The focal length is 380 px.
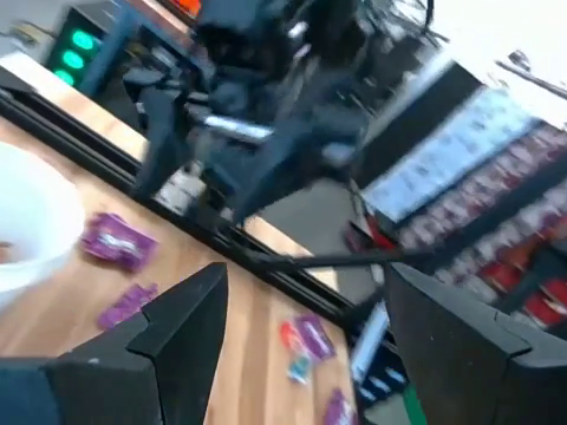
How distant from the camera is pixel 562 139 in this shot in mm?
2764

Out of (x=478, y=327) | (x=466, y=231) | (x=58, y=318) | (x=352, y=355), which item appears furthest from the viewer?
(x=352, y=355)

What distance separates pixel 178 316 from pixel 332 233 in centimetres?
308.6

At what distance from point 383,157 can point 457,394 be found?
4062mm

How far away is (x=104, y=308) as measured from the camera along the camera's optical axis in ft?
1.45

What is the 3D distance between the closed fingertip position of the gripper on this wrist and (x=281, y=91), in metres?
0.20

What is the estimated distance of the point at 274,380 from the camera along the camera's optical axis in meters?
0.55

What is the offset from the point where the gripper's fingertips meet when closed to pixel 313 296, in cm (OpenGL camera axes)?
(4.9, -14.2, -62.6)

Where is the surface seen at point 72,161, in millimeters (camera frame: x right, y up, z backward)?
(-318, 77, -568)

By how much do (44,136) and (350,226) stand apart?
2991 mm

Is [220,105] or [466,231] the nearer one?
[220,105]

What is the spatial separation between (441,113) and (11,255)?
154.43 inches

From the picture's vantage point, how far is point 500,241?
8.260 feet

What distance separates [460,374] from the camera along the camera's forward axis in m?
0.07

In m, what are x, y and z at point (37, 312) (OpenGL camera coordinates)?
(-0.256, -0.104, -0.389)

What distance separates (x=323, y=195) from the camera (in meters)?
3.55

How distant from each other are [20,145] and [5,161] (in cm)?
19.1

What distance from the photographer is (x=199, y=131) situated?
0.29m

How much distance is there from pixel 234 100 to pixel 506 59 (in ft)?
14.51

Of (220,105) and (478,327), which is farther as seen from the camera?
(220,105)

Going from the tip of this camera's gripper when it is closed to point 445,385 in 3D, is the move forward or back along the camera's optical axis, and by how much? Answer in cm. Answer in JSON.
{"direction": "back", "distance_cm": 3.3}

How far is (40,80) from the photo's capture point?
63.4 centimetres

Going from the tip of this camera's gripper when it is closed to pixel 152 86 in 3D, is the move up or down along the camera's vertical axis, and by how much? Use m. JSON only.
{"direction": "up", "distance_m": 0.109}

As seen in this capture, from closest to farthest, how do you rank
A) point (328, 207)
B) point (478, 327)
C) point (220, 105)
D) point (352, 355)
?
point (478, 327), point (220, 105), point (352, 355), point (328, 207)

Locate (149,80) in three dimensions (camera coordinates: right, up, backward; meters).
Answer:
(-0.096, 0.094, -0.272)

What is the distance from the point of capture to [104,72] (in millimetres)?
1515

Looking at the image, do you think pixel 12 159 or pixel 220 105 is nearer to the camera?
pixel 220 105
